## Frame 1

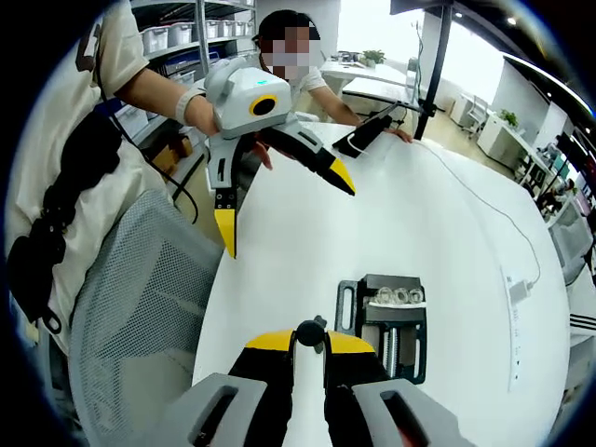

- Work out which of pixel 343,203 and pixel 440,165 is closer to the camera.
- pixel 343,203
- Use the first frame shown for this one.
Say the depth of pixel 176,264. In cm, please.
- 24.1 cm
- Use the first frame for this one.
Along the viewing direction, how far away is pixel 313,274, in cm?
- 27.7 cm
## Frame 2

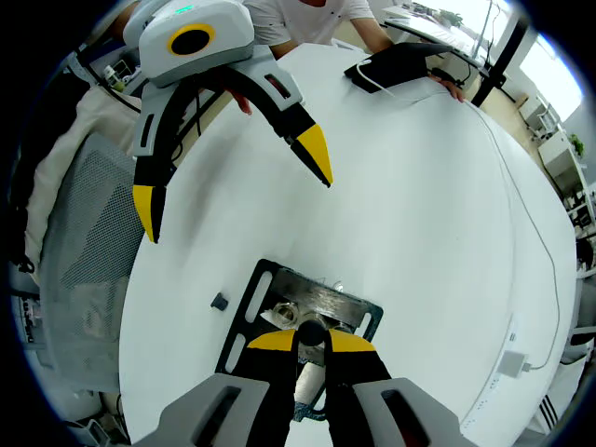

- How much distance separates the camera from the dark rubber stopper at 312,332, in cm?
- 11.8 cm
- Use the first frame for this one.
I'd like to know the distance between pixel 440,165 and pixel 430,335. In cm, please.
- 47.5 cm
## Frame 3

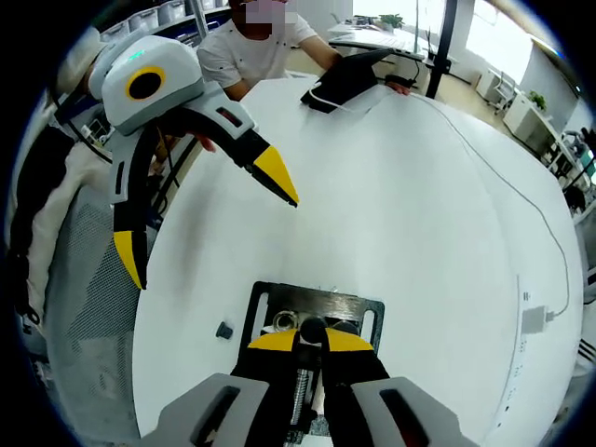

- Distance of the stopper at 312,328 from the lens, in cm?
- 12.1 cm
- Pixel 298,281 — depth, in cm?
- 19.9 cm
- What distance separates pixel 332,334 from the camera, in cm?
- 10.1 cm
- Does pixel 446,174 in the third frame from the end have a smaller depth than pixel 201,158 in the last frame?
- no
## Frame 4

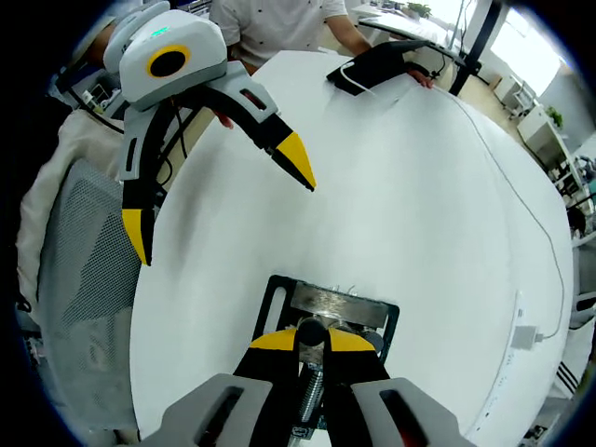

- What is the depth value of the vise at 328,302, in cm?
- 14.6 cm
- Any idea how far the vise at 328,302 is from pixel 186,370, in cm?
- 19.0 cm
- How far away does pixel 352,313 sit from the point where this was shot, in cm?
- 14.3 cm
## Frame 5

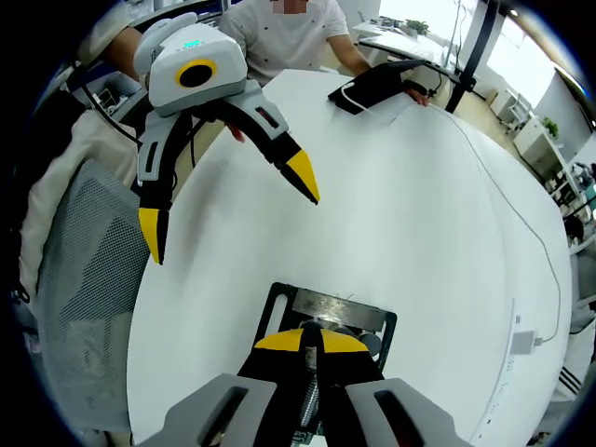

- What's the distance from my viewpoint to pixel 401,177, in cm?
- 25.1 cm
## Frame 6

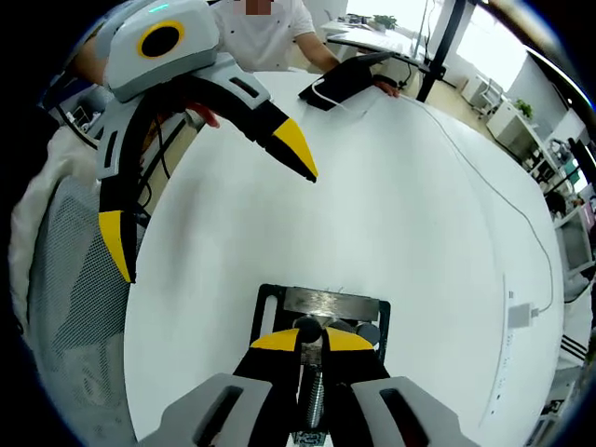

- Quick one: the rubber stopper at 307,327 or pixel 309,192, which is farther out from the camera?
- pixel 309,192
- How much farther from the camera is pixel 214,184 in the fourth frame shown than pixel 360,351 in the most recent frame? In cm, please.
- 14.8 cm
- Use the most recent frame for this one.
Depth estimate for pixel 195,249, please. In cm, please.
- 20.1 cm
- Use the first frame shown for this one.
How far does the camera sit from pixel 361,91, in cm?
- 51.1 cm
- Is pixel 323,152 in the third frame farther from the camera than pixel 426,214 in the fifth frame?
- yes
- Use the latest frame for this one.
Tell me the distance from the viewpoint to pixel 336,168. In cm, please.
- 25.3 cm
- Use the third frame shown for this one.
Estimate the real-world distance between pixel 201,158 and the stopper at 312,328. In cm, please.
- 32.0 cm
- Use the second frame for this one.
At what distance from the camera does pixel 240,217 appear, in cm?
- 20.9 cm
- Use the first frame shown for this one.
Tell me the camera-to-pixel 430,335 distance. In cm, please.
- 21.8 cm
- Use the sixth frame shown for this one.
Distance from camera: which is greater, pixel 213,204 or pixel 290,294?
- pixel 213,204
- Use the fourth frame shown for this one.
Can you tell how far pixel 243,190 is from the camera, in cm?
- 22.0 cm
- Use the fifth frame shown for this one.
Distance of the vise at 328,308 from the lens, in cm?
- 15.1 cm
